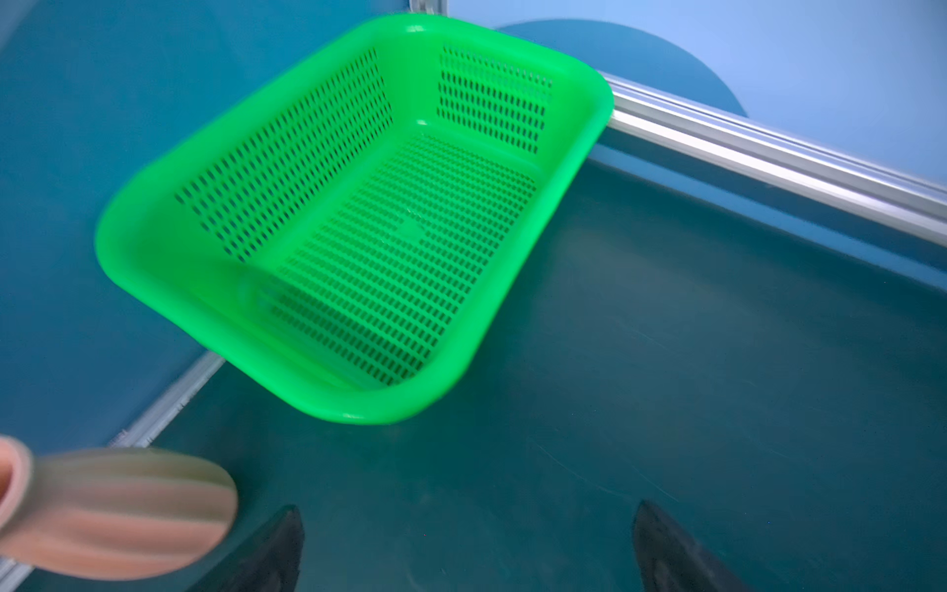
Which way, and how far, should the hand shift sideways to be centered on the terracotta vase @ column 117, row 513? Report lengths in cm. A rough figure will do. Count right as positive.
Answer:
-17
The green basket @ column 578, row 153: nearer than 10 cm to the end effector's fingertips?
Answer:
No
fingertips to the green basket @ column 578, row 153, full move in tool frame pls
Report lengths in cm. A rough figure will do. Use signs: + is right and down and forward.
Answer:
(8, -7, 20)
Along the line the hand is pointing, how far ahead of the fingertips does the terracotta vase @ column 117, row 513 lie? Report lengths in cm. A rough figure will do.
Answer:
4
